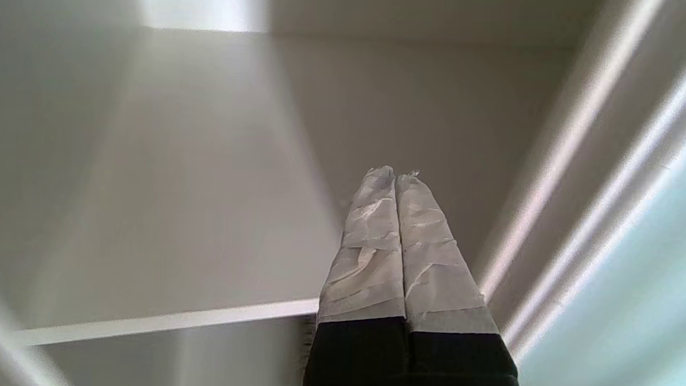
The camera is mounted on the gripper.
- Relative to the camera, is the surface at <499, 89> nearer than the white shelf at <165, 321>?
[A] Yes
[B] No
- [B]
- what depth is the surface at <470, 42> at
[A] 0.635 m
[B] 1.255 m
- [A]
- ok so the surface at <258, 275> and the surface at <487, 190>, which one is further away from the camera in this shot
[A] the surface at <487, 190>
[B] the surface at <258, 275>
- [A]
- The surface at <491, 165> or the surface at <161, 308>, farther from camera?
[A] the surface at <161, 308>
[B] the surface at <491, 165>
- [B]
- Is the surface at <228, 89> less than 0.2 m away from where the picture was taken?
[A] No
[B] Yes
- [A]
